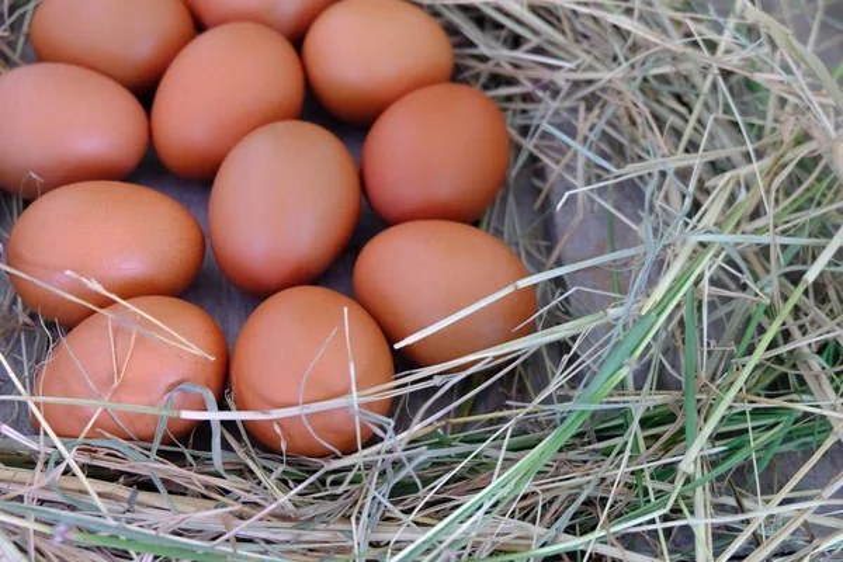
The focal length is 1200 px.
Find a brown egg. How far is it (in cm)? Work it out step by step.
Location: (103, 246)
Opposite edges: (7, 259), (203, 235)
Size in pixels = sqrt((203 - 7)**2 + (259 - 235)**2) = 197 px
Real size ~ 5.7 cm
Depth = focal length * real size / size in pixels = 1200 * 5.7 / 197 = 34.7 cm
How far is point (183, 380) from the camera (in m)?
0.33
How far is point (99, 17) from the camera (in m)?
0.39
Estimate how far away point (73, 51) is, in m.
0.39
